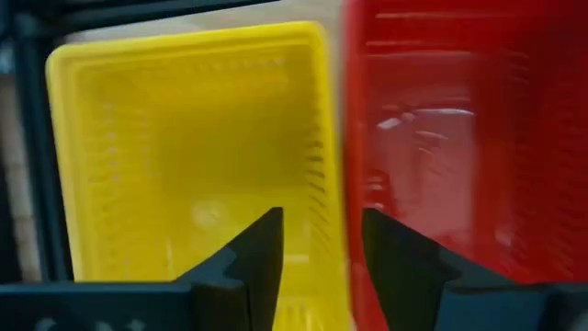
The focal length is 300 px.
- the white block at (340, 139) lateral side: not in this picture
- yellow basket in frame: 1
